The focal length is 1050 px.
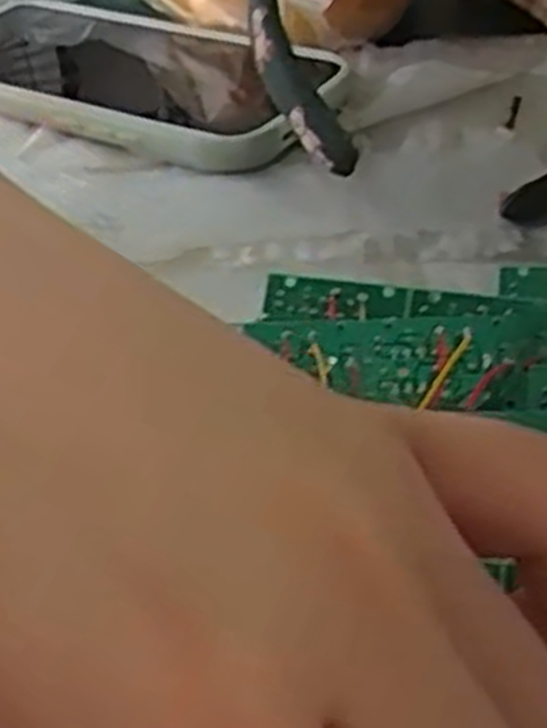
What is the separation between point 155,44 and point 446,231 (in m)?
0.187

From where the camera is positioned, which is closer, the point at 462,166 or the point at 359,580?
the point at 359,580

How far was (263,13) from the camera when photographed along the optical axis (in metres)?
0.332

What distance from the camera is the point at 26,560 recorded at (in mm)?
99

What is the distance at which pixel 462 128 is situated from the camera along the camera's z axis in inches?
14.77

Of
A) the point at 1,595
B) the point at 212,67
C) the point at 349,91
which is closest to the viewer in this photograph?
the point at 1,595

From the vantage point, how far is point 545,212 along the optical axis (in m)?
0.323

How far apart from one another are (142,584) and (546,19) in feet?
1.290

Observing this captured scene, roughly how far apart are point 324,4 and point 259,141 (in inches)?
2.81

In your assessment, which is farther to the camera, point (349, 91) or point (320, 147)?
point (349, 91)

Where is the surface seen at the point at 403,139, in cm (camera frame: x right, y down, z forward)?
(4.3, -7.4, 36.3)

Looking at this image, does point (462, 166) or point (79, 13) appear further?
point (79, 13)

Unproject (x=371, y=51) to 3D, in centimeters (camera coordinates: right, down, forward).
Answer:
(3.7, -11.7, 41.3)

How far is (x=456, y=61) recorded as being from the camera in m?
0.403

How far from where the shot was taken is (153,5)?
1.433 feet

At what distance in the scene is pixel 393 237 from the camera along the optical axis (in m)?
0.316

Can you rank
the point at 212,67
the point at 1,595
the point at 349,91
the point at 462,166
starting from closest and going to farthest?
the point at 1,595
the point at 462,166
the point at 349,91
the point at 212,67

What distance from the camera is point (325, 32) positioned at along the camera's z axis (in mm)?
396

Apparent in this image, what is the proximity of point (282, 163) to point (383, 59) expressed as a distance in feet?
0.293

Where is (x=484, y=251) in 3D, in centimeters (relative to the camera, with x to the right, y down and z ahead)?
(6.0, -3.2, 30.9)

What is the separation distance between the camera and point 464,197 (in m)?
0.330

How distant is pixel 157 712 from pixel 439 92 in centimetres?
33.3
